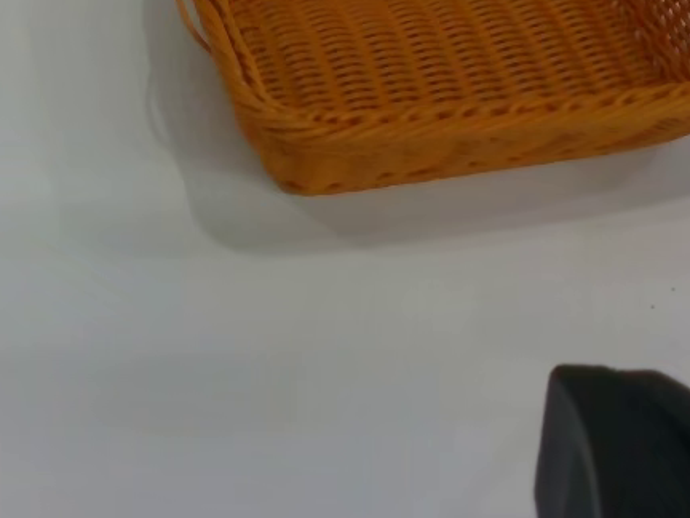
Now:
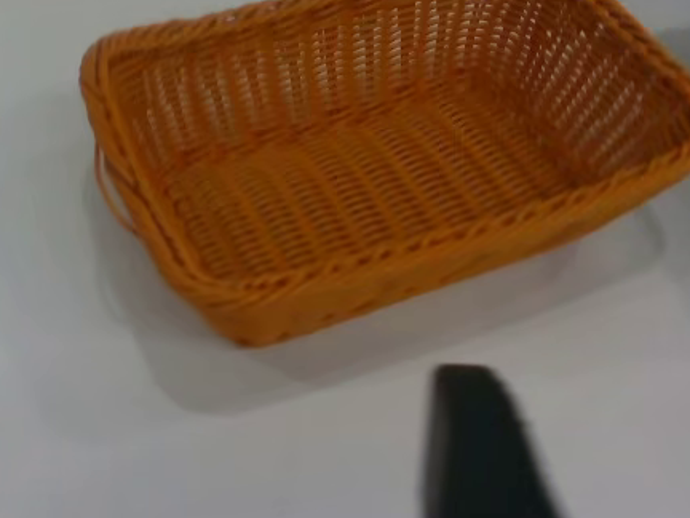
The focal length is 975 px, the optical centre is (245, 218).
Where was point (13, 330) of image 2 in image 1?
[53, 131]
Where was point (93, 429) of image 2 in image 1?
[122, 245]
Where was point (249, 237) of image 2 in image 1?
[314, 81]
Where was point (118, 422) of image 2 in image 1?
[149, 243]
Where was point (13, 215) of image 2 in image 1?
[68, 14]
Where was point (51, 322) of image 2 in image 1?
[94, 131]
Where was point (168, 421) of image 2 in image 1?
[201, 251]
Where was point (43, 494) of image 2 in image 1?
[63, 300]
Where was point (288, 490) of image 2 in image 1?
[314, 340]
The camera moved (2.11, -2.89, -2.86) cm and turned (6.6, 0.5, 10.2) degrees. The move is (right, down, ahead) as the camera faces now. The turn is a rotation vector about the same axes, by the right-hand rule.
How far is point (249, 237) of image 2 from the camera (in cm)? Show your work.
Match in image 1: (314, 81)
Lens distortion: small
Corrected for the turn = (314, 81) rotated by (-6.6, -0.5, -10.2) degrees = (290, 184)
Parallax in y = 184 - 237 = -53 px
Pixels from centre = 184 - 218 = -34 px
Depth = (focal length × move down - pixels from centre × move ahead) / parallax = (975 × (-2.89) - (-34) × (-2.86)) / (-53) = (-2817.75 - 97.24) / (-53) = -2914.99 / (-53) = 55.0 cm
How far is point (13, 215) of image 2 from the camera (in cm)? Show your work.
Match in image 1: (68, 14)
Lens distortion: small
Corrected for the turn = (68, 14) rotated by (-6.6, -0.5, -10.2) degrees = (39, 163)
Parallax in y = 163 - 215 = -52 px
Pixels from centre = 163 - 218 = -55 px
Depth = (focal length × move down - pixels from centre × move ahead) / parallax = (975 × (-2.89) - (-55) × (-2.86)) / (-52) = (-2817.75 - 157.3) / (-52) = -2975.05 / (-52) = 57.2 cm
